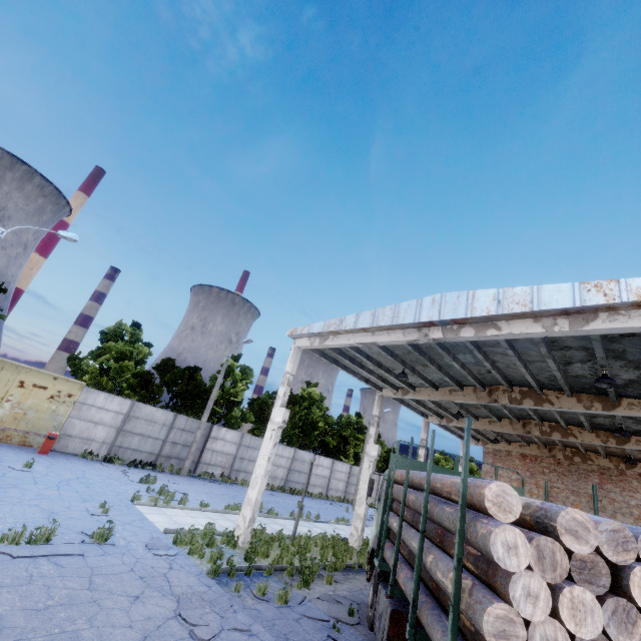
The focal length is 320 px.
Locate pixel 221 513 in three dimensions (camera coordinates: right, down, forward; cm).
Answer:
(-462, 903, 1502)

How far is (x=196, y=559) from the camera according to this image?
358 inches

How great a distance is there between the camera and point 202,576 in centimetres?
816

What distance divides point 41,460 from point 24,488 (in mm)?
5682

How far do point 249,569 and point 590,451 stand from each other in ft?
77.2

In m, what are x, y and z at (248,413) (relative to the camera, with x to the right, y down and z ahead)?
(-6.71, 8.69, 30.05)

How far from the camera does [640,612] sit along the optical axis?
8.73 feet

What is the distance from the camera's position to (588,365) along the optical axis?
10.4 m

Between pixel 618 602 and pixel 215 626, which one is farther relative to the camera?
pixel 215 626

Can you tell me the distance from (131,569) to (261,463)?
17.5 ft

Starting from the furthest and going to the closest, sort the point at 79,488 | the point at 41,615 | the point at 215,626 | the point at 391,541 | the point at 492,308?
the point at 79,488
the point at 492,308
the point at 391,541
the point at 215,626
the point at 41,615

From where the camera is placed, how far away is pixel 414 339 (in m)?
10.4

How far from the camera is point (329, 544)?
13297 millimetres

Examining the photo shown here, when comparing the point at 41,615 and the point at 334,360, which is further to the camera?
the point at 334,360

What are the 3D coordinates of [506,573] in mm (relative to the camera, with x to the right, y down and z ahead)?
(1609, 2190, 2775)

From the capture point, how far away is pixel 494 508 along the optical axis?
9.82 feet

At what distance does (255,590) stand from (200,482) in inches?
622

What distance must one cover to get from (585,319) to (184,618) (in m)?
10.5

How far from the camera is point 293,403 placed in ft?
111

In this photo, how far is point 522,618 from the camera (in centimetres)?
272

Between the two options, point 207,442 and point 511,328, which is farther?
point 207,442

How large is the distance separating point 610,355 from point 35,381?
2585cm

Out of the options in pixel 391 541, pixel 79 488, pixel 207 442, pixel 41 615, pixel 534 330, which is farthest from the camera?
pixel 207 442
